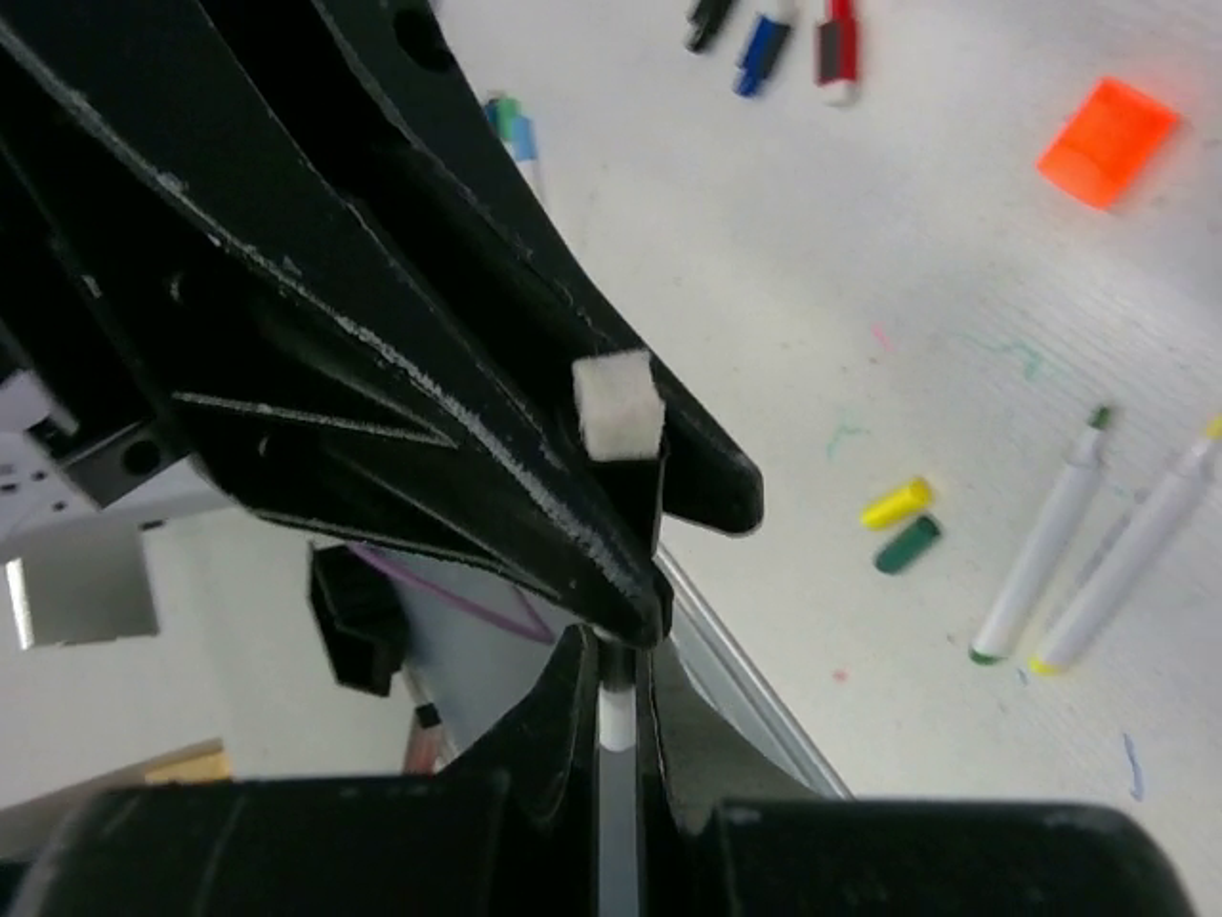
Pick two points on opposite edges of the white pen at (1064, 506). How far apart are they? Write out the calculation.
True size ≈ 10.6 cm
Edges: (984, 664), (1110, 417)
Size in pixels = √((1110 − 984)² + (664 − 417)²) = 277 px
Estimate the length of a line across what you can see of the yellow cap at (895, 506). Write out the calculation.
True size ≈ 3.2 cm
Edges: (866, 525), (929, 486)
Size in pixels = √((929 − 866)² + (525 − 486)²) = 74 px
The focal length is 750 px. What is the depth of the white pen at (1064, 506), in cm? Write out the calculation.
Distance from the camera = focal length × true size / size in pixels = 750 × 10.6 / 277 = 28.7 cm
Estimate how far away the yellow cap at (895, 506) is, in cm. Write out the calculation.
Distance from the camera = focal length × true size / size in pixels = 750 × 3.2 / 74 = 32.4 cm
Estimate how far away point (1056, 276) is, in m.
0.255
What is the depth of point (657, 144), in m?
0.408
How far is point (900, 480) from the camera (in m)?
0.323
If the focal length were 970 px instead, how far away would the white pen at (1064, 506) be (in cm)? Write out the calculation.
Distance from the camera = focal length × true size / size in pixels = 970 × 10.6 / 277 = 37.1 cm
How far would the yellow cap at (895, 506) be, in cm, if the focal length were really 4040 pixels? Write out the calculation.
Distance from the camera = focal length × true size / size in pixels = 4040 × 3.2 / 74 = 174.7 cm
